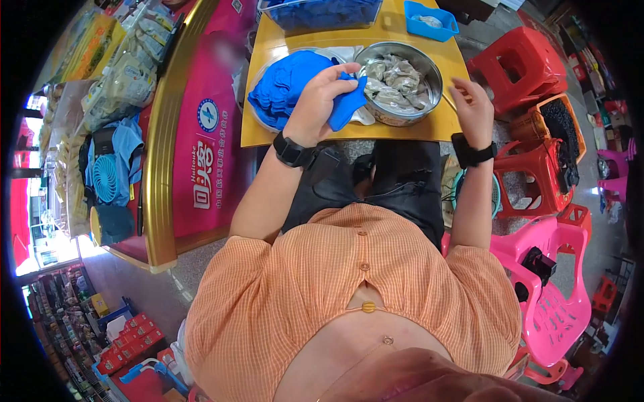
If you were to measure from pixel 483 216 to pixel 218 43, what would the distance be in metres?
0.76

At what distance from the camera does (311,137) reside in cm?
27.1

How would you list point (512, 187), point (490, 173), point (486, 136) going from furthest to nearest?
1. point (512, 187)
2. point (490, 173)
3. point (486, 136)

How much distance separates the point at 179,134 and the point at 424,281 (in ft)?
1.65

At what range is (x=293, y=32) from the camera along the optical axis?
40.2 centimetres

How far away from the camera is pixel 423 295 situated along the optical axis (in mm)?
206

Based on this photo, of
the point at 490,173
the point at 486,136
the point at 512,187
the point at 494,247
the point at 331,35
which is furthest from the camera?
the point at 512,187

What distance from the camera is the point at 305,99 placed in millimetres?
246

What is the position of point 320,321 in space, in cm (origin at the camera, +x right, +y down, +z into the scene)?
(-0.6, 11.5, 18.2)

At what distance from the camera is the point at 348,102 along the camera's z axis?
24.5cm

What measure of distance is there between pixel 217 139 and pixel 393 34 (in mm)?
557

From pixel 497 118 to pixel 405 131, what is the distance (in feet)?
2.91

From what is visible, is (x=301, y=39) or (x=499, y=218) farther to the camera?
(x=499, y=218)

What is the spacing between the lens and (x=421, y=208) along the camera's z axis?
42.8 centimetres

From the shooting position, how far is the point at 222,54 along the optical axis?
41.1 centimetres

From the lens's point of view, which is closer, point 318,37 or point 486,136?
point 486,136

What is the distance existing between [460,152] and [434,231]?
0.19 m

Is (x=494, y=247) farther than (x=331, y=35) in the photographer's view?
Yes

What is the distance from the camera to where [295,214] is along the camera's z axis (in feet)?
1.53

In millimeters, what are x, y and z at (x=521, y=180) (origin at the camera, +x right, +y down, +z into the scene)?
(1082, -145, 743)

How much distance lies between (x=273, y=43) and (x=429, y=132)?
18.62 inches

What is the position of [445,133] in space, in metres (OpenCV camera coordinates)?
(0.276, -0.170, 0.396)

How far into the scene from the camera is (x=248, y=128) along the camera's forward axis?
448 mm
